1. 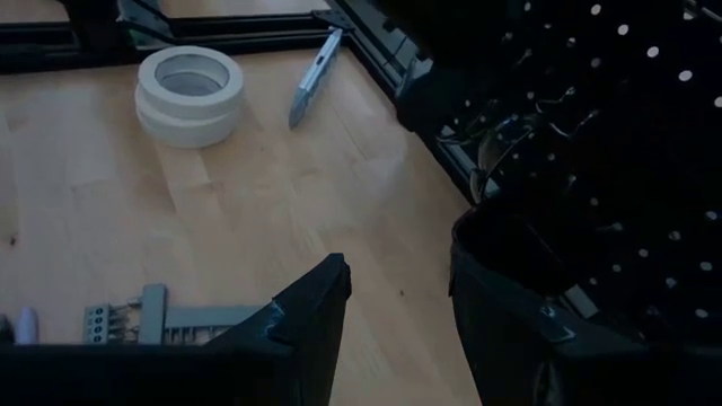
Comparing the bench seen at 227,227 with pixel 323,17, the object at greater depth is pixel 323,17.
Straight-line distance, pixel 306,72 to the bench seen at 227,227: 302mm.
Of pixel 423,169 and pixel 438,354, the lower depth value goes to pixel 438,354.
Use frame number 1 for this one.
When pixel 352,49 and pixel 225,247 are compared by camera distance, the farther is pixel 352,49.
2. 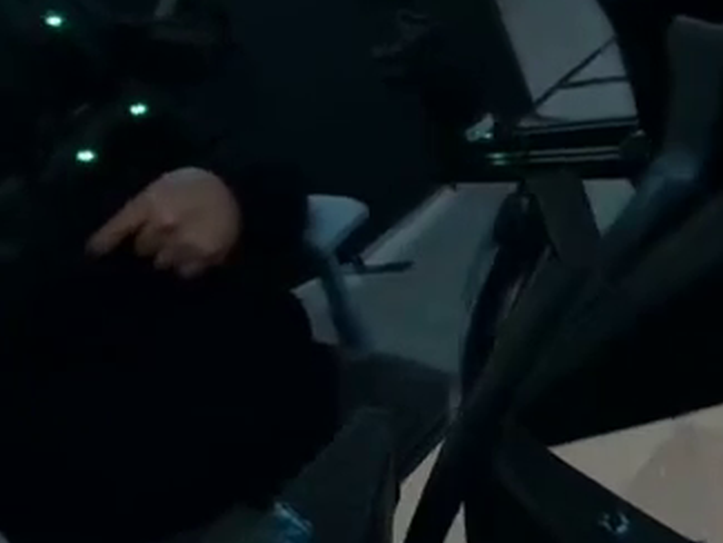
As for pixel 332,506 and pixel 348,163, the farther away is pixel 348,163.
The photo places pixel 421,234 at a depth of 2523mm.
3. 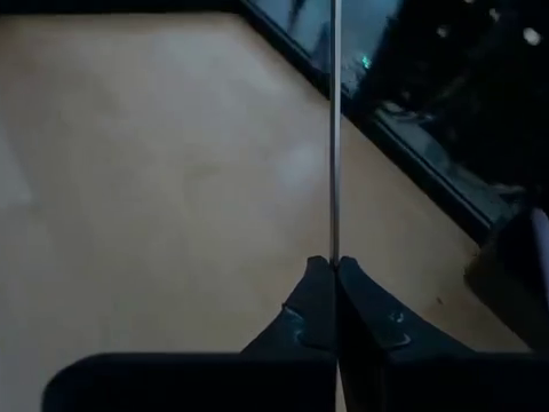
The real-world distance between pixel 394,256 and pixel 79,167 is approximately 248mm.
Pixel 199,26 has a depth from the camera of 451mm.
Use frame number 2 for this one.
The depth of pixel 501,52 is 2633mm.
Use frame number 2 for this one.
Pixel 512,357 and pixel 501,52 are 2677mm apart.
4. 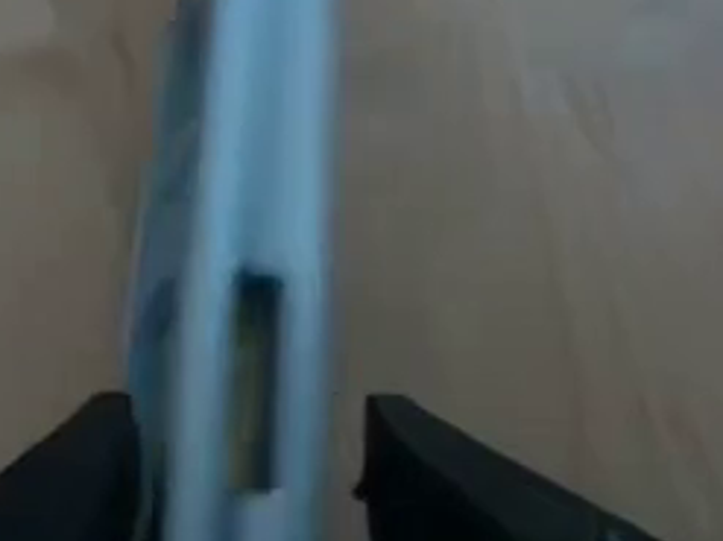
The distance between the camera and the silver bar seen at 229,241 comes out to 100mm.
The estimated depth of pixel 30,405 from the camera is 135mm.
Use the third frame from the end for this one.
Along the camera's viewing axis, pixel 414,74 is 701mm out.
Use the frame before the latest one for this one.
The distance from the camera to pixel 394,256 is 298mm.
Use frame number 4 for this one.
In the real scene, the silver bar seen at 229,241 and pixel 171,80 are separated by 67mm, point to point.
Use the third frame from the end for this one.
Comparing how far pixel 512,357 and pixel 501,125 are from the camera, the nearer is pixel 512,357.
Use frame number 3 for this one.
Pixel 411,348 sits 57mm from the camera.
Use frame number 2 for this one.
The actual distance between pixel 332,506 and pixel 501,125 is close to 690mm.
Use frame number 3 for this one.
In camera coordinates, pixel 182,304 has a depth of 229mm.
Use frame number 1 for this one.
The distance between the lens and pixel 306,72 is 574mm.
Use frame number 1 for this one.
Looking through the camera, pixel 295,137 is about 487mm away.
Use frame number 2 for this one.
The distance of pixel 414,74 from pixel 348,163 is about 1596mm.
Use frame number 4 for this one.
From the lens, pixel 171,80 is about 158mm away.
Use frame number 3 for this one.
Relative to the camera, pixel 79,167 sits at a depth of 275mm.
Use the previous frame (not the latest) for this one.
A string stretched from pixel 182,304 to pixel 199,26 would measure 355mm.
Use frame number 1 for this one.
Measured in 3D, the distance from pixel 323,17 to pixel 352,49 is 80mm.
